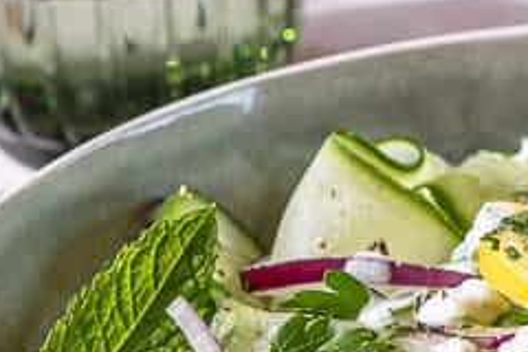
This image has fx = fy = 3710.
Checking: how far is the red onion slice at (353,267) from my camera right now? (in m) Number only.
0.694
